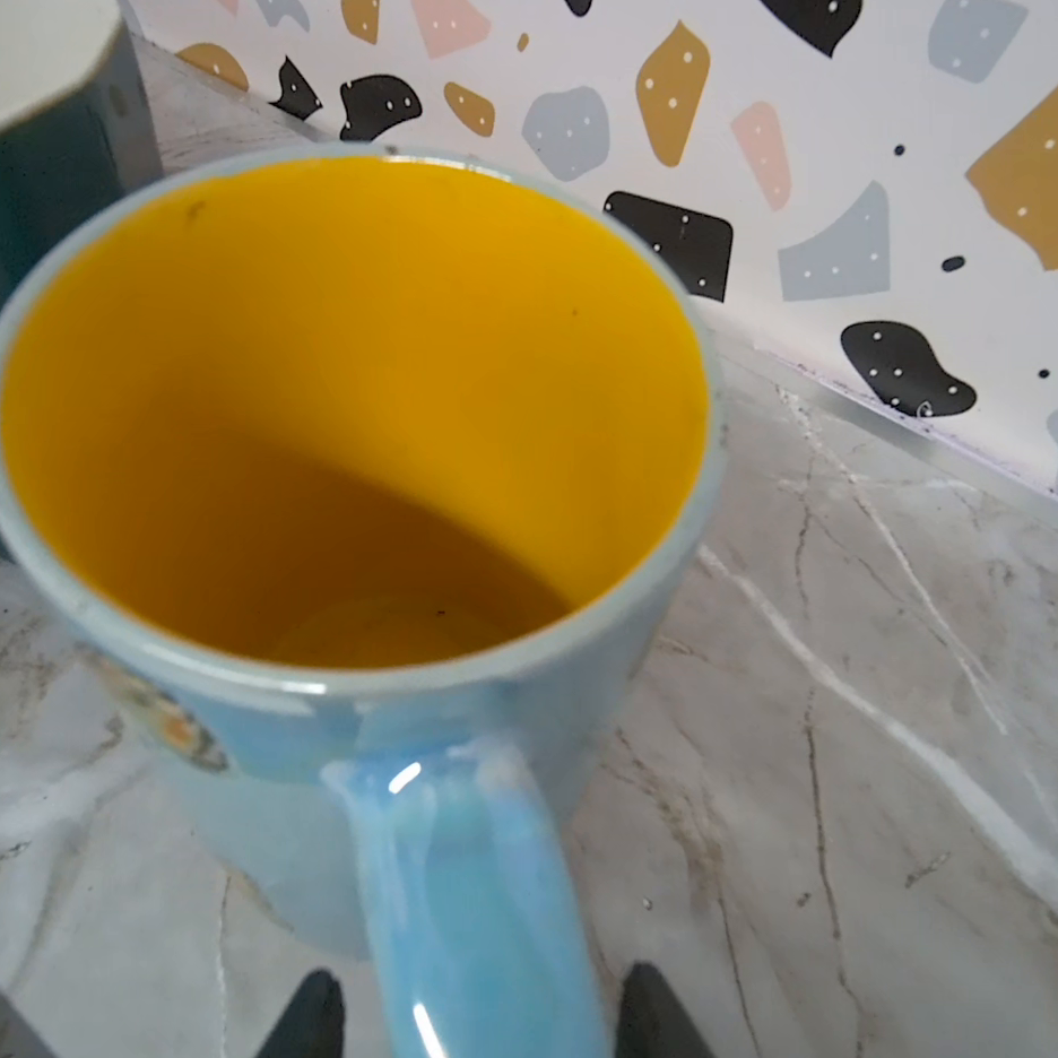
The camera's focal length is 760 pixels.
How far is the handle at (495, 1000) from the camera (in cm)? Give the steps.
Actual span ≈ 1.9 cm
Edges: (387, 1026), (595, 976)
Apparent span = √((595 − 387)² + (1026 − 976)²) = 214 px
Distance from the camera = focal length × actual span ÷ apparent span = 760 × 1.9 ÷ 214 = 6.7 cm
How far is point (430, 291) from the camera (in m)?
0.118
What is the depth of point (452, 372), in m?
0.125
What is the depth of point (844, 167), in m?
0.252
